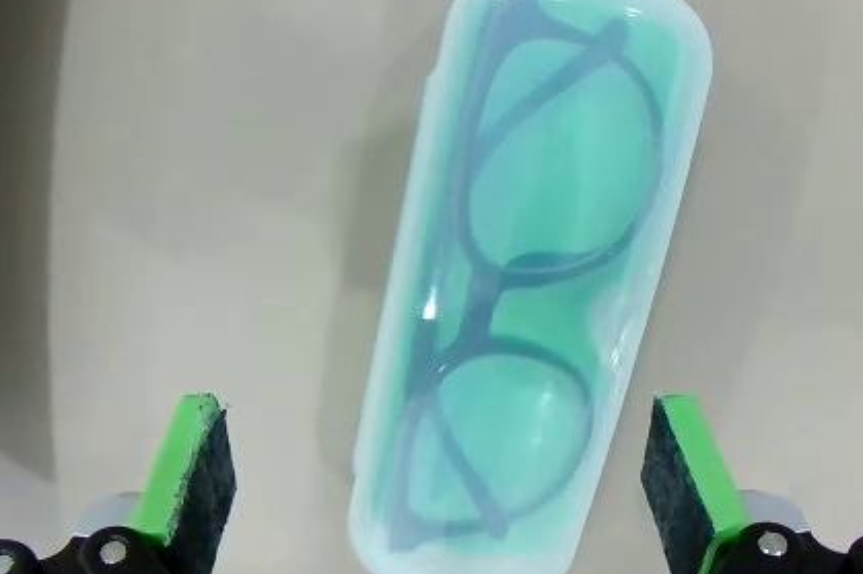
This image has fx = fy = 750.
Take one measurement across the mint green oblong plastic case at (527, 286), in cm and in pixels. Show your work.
Physical span ≈ 6.8 cm
Edge pixels: (393, 252), (644, 317)
Span in pixels = √((644 − 393)² + (317 − 252)²) = 259 px
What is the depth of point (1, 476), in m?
0.211
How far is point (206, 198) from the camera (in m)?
0.191
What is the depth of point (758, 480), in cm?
20.7
